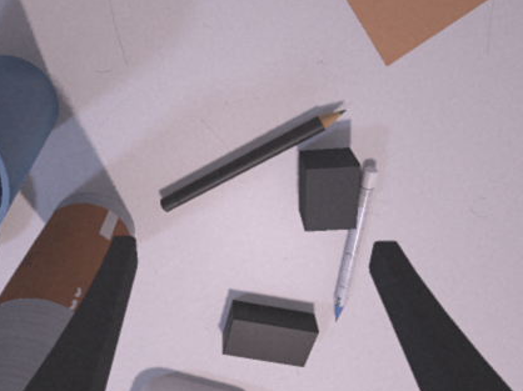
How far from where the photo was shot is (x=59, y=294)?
0.214m

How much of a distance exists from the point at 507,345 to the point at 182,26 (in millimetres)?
367

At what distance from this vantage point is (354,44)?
25.8cm

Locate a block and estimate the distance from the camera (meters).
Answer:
(328, 189), 0.277 meters

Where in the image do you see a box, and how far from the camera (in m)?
(270, 334), 0.347 m

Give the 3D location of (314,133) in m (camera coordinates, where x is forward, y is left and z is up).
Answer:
(0.275, -0.032, 0.040)

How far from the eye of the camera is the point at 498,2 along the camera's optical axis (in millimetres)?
254

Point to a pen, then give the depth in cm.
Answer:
(249,160), 28.1 cm

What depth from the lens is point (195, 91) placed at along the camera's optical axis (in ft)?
0.868

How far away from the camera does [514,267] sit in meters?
0.356

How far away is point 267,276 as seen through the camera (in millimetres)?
345

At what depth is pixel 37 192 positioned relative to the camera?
292 mm

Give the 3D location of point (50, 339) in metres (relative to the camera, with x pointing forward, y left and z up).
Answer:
(0.195, 0.097, -0.065)

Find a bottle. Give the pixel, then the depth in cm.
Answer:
[34,311], 20.0 cm

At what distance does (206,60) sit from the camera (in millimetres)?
255
